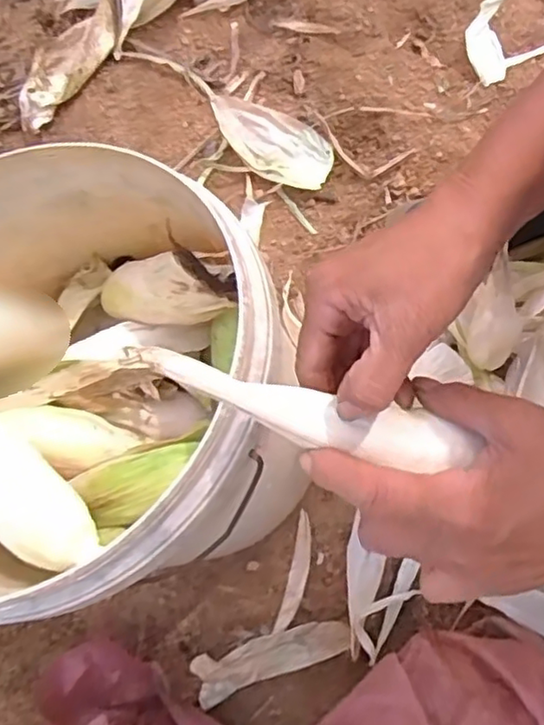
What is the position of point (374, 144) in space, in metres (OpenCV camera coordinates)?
(0.145, -0.304, 0.805)

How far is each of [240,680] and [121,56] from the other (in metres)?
0.842

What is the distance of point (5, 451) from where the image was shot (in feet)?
1.689

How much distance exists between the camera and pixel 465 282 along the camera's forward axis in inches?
9.92

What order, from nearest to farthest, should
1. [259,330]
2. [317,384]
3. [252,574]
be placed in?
1. [317,384]
2. [259,330]
3. [252,574]

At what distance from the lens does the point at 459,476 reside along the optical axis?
0.257 m

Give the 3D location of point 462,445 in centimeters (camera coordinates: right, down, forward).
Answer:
(9.0, 3.6, 28.2)

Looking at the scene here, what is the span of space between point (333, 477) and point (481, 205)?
0.439 feet

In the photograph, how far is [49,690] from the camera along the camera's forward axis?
0.661 meters

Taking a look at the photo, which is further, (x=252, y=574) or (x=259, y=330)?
(x=252, y=574)

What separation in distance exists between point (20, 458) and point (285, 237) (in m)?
0.446

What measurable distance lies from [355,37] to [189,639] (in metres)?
0.811

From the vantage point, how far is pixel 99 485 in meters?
0.519

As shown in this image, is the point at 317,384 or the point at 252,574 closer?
the point at 317,384

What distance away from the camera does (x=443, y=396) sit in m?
0.290

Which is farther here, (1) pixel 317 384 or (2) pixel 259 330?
(2) pixel 259 330

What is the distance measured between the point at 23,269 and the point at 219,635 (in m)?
0.426

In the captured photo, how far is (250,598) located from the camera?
73.2 cm

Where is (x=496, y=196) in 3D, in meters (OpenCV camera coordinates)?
(0.099, -0.073, 0.248)

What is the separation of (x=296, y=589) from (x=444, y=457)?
0.464m

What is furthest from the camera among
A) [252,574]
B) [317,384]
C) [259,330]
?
[252,574]

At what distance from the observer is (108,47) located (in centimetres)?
92.6

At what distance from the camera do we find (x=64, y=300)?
2.070ft
